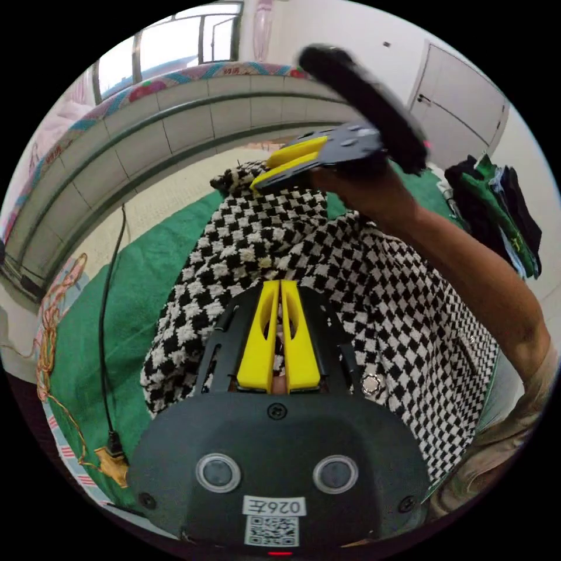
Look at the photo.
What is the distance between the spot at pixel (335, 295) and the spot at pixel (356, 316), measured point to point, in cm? 2.6 cm.
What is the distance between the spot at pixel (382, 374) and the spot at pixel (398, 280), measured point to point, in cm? 9.5 cm.
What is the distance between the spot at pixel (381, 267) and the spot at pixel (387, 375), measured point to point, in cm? 10.3 cm.
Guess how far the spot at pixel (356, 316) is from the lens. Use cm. 13.3 cm.
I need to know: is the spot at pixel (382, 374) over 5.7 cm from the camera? Yes.
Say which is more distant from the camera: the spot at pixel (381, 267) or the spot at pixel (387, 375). The spot at pixel (381, 267).
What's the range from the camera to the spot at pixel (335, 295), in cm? 13.5 cm.
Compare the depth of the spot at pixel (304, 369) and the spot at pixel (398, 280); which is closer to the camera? The spot at pixel (304, 369).
